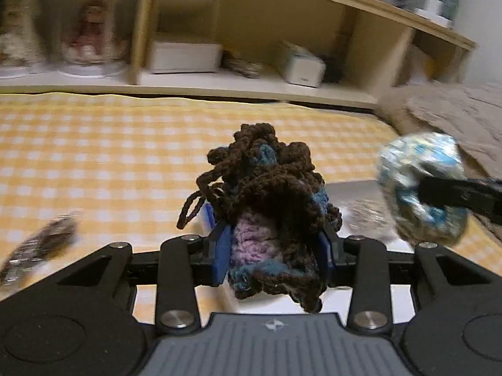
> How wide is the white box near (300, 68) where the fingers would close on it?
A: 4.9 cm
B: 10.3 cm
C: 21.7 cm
B
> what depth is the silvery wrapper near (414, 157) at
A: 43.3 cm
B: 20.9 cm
B
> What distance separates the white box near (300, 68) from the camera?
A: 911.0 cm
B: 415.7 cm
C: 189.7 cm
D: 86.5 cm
D
